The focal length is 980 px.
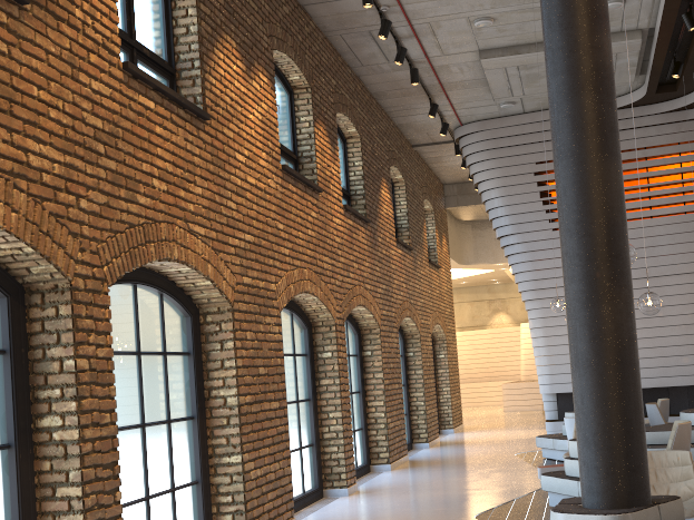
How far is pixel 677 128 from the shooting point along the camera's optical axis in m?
17.4

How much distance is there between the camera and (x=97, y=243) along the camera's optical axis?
21.6 feet

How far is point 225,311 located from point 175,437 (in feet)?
4.11

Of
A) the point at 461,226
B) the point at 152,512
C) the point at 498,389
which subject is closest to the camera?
the point at 152,512

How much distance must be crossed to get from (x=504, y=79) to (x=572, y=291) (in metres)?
10.8

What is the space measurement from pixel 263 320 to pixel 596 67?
5127mm

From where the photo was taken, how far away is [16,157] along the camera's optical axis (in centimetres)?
570

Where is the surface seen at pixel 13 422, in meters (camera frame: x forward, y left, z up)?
(5.96, 2.00, -0.98)

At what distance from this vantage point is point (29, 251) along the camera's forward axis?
5.80 meters

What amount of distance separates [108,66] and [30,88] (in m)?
1.12

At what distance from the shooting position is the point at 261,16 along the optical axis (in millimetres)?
10739

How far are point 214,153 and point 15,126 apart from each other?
10.5 feet

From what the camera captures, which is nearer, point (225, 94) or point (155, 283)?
point (155, 283)

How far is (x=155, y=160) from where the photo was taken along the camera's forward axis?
759cm

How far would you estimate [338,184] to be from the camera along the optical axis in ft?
44.1

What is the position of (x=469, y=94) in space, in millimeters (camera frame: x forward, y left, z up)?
(16826, -2092, 2815)

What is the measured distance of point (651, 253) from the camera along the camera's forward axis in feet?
56.9

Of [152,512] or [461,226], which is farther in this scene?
[461,226]

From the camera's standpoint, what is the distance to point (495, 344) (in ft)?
120

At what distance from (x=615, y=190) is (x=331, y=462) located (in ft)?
25.8

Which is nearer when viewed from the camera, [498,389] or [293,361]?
[293,361]

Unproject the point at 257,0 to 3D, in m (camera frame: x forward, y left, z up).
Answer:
(10.65, 0.93, 2.74)

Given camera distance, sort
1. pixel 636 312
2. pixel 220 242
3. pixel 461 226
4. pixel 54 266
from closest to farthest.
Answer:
pixel 54 266
pixel 220 242
pixel 636 312
pixel 461 226
